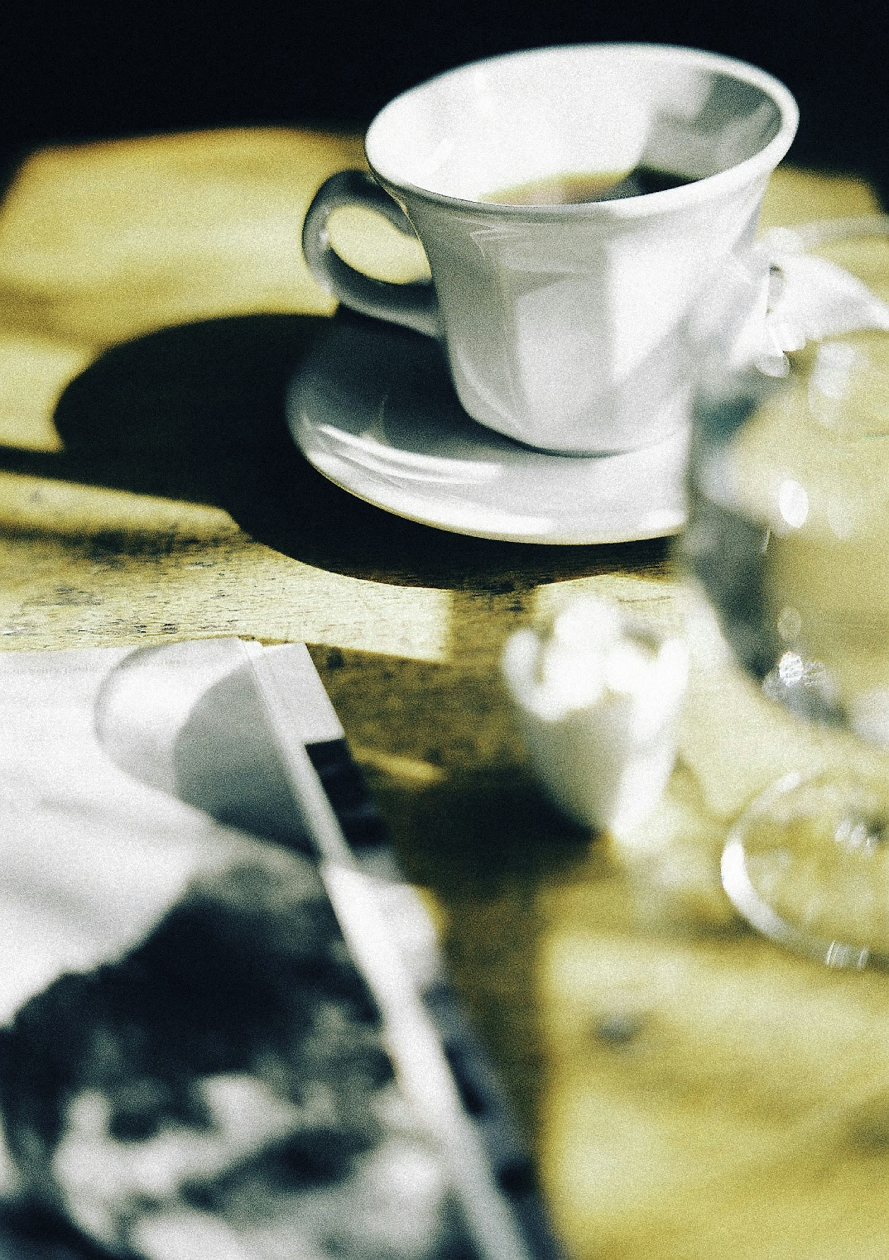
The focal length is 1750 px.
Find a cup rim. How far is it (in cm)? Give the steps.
Location: (618, 204)
Opposite edges: (372, 166), (796, 125)
Span in the image = √((796 − 372)² + (166 − 125)²) = 426 px
Physical span ≈ 8.3 cm
Distance from the camera = focal length × physical span ÷ span in the image = 1750 × 8.3 ÷ 426 = 34.1 cm
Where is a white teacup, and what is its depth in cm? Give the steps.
Location: (564, 267)
Opposite edges: (424, 332), (768, 75)
Span in the image = √((768 − 424)² + (332 − 75)²) = 429 px
Physical span ≈ 9.0 cm
Distance from the camera = focal length × physical span ÷ span in the image = 1750 × 9.0 ÷ 429 = 36.7 cm
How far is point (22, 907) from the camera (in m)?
0.304
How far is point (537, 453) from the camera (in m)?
0.379
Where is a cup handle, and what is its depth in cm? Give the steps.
Location: (355, 281)
Opposite edges: (322, 184), (426, 335)
Span in the image = √((426 − 322)² + (335 − 184)²) = 183 px
Physical span ≈ 4.1 cm
Distance from the camera = focal length × physical span ÷ span in the image = 1750 × 4.1 ÷ 183 = 39.2 cm
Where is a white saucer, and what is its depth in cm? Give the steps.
Location: (458, 459)
Opposite edges: (291, 387), (681, 527)
Span in the image = √((681 − 291)² + (527 − 387)²) = 414 px
Physical span ≈ 8.9 cm
Distance from the camera = focal length × physical span ÷ span in the image = 1750 × 8.9 ÷ 414 = 37.6 cm
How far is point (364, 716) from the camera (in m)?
0.333
